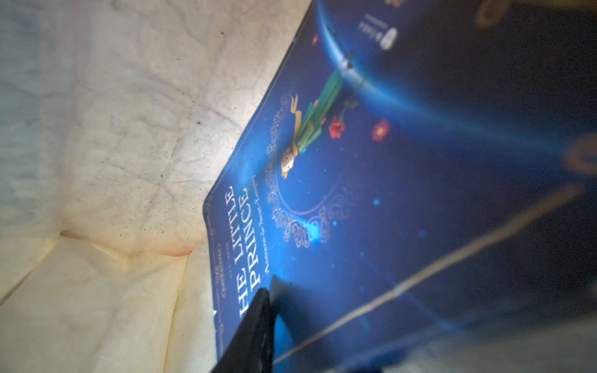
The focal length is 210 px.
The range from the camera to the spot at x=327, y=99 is 84mm.
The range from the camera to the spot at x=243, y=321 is 73mm.
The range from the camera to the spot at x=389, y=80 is 64mm.
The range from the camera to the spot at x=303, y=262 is 85mm.
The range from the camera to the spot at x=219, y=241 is 141mm.
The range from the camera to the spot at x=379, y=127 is 66mm.
